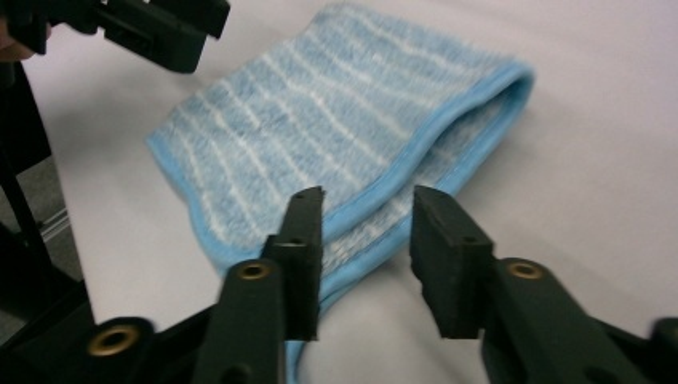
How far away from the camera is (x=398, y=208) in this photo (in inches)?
5.48

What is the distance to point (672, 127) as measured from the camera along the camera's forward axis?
144mm

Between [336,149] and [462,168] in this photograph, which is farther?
[336,149]

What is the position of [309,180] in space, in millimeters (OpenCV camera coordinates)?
(-14, -6, 167)

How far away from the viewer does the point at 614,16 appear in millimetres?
187

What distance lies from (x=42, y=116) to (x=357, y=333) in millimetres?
308

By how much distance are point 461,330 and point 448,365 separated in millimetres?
53

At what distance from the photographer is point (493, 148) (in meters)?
0.146

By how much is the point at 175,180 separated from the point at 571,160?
191 millimetres

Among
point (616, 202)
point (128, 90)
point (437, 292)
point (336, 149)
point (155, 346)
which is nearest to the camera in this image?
point (155, 346)

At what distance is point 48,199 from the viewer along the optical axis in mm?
1243

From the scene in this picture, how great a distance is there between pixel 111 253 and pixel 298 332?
151 millimetres

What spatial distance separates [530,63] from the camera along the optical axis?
183 millimetres

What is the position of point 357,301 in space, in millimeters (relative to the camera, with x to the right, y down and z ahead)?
(7, 42, 134)

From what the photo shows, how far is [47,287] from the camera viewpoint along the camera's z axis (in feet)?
1.316

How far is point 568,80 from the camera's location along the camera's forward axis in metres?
0.170

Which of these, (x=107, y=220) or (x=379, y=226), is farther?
(x=107, y=220)
